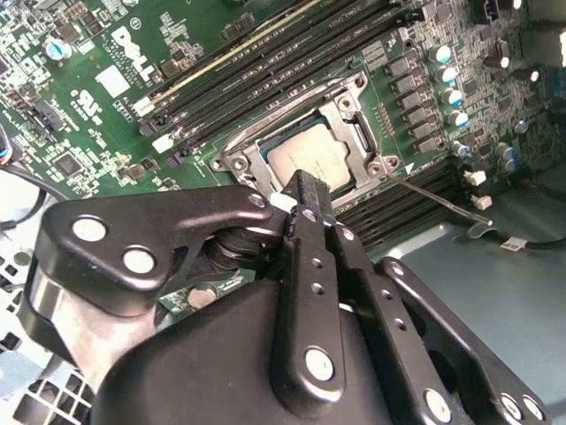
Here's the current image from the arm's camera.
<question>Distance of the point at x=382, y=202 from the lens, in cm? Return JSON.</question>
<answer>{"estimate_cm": 23.8}</answer>
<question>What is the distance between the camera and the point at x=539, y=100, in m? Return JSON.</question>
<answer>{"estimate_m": 0.218}</answer>
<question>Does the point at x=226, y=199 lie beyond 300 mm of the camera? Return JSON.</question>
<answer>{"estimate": false}</answer>
